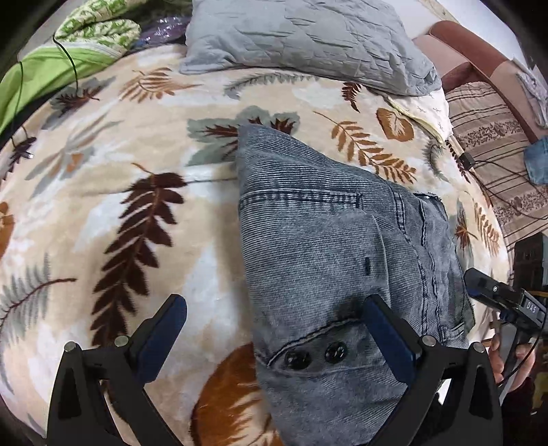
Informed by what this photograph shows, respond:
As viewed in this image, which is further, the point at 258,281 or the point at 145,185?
the point at 145,185

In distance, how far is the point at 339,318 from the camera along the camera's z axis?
104 millimetres

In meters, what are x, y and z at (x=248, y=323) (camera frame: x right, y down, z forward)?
(-0.017, 0.061, 0.138)

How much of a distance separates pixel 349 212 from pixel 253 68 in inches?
15.05

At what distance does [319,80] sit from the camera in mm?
339

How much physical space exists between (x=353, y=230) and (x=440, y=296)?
0.361ft

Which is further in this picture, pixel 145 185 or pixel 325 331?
pixel 145 185

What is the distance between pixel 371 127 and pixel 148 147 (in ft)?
1.138

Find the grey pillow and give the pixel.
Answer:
(301, 40)

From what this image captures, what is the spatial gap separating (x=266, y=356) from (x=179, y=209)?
0.425 feet

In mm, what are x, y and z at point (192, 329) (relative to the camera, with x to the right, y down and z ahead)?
(-55, 64, 126)

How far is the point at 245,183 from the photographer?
127mm

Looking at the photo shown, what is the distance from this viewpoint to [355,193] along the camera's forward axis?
13.5 cm

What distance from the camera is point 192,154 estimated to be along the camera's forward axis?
0.191 meters

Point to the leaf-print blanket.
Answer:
[112, 219]

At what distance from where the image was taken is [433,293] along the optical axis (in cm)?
12.6

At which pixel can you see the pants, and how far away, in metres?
(328, 261), 0.112 metres

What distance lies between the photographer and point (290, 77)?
0.320 metres

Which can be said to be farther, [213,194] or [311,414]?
[213,194]

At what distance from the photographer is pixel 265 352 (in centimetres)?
10.8
